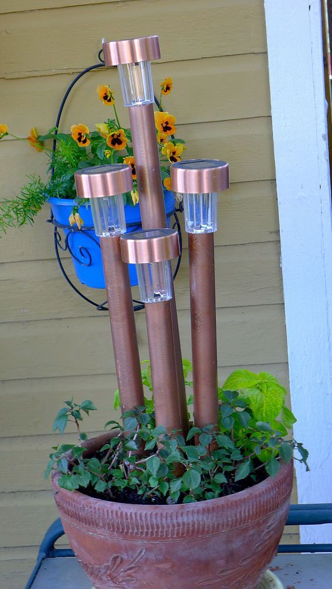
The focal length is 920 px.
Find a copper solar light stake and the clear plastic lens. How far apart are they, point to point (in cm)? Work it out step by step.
Copper solar light stake: pixel (147, 156), depth ≈ 97.7 cm
Clear plastic lens: pixel (136, 83), depth ≈ 96.4 cm
Difference in the image plane ≈ 7.5 cm
Depth difference = 97.7 - 96.4 = 1.3 cm
Distance = √(difference in the image plane² + depth difference²) = √(7.5² + 1.3²) = 7.6 cm
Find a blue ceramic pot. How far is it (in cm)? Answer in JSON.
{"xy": [91, 241], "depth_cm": 149.3}
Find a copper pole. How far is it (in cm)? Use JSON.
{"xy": [154, 222], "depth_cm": 99.2}
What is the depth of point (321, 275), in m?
1.63
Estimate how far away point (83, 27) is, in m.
1.56
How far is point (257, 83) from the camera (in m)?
1.57
